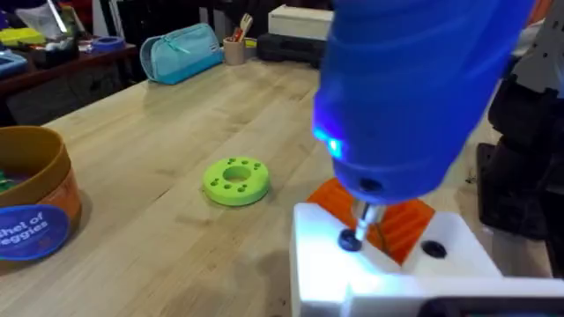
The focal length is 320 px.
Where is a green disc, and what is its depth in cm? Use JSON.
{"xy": [235, 177], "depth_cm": 44.6}
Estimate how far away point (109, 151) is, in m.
0.502
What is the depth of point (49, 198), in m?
0.314
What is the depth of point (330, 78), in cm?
10.0
